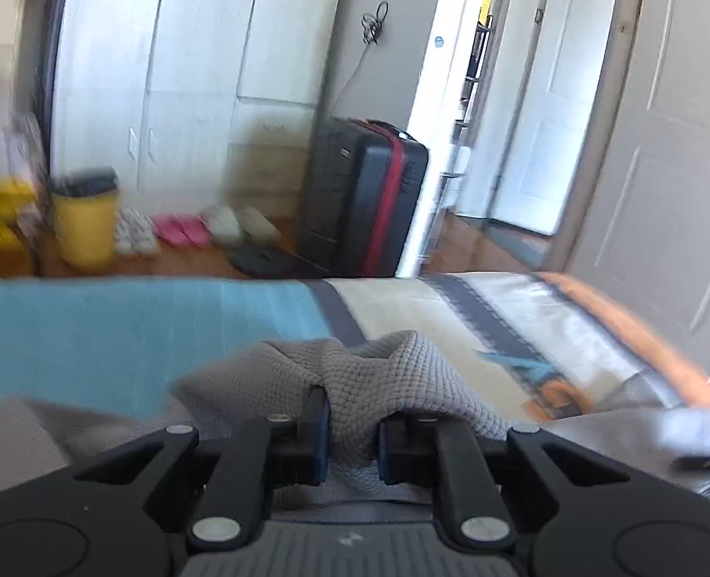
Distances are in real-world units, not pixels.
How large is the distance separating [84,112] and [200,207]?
611 mm

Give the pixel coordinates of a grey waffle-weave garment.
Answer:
[372,376]

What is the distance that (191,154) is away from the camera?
5.383ft

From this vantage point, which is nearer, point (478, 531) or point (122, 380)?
point (478, 531)

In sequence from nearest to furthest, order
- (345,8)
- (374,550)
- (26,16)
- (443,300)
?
(374,550)
(443,300)
(26,16)
(345,8)

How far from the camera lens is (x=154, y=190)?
161.8cm

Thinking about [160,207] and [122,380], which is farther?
[160,207]

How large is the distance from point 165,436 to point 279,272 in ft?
4.56

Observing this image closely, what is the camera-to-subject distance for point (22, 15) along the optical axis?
1120 mm

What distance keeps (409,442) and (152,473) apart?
58mm

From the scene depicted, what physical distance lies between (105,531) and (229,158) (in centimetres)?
181.8

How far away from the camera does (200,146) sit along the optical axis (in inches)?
64.74

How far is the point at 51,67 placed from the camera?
1.20m

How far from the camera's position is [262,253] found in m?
1.55

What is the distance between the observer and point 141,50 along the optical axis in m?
1.35

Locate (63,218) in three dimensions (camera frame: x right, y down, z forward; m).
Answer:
(-0.871, -0.224, 1.166)

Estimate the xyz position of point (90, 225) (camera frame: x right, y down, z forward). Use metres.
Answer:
(-0.789, -0.199, 1.203)

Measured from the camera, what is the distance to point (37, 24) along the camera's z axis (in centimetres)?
114.5
